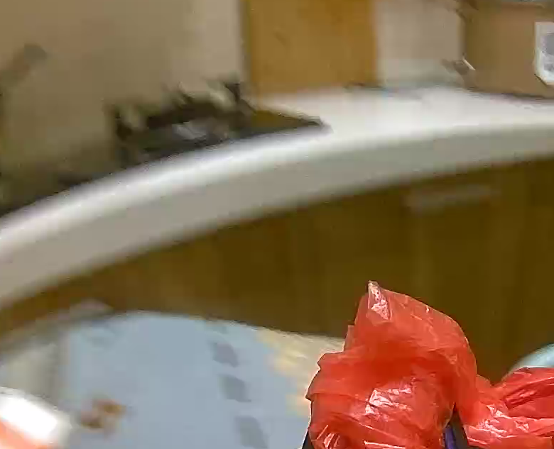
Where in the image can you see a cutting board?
[309, 0]

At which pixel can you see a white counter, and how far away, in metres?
(388, 142), 0.464 metres

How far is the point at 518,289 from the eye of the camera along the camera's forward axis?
2.165 feet

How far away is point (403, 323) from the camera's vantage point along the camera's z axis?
0.114 meters

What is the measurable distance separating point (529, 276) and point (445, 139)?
0.348 metres

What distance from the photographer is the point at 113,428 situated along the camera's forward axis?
0.872ft

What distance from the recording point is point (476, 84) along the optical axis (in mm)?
821

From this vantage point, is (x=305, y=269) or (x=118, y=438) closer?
(x=118, y=438)

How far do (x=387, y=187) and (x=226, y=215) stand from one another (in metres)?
0.191

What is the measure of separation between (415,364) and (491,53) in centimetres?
85.2

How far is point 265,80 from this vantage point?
957 millimetres

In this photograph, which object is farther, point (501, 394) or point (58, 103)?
point (58, 103)

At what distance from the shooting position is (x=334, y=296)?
1.725 ft

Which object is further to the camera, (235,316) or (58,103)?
(58,103)

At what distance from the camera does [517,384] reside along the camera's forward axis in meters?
0.114

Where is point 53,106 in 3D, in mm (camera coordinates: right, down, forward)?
(-494, -271, 840)

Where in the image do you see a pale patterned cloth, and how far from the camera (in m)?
(174, 383), 0.295 m

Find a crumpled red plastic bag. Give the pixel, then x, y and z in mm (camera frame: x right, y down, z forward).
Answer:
(388, 411), at (27, 46, 99)

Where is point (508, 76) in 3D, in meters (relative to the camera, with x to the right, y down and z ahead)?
(0.436, -0.320, 0.755)

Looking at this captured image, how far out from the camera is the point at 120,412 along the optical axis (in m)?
0.280

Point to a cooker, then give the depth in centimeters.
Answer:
(516, 42), 71.4 centimeters

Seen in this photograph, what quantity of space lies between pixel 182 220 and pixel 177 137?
0.230 metres
